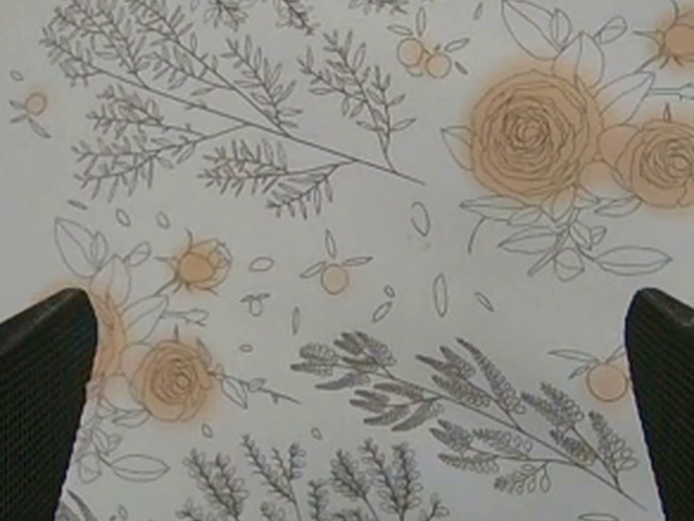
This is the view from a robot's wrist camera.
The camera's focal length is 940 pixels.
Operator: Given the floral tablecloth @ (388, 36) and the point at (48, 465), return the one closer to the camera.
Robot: point at (48, 465)
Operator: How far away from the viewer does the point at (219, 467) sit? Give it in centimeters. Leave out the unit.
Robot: 30.7
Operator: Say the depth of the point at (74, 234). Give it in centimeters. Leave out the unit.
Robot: 33.0
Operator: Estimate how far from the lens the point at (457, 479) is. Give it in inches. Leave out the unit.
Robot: 11.2
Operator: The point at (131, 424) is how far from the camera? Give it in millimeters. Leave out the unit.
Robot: 317
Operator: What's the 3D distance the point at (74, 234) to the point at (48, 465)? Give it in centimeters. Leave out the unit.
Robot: 21.0
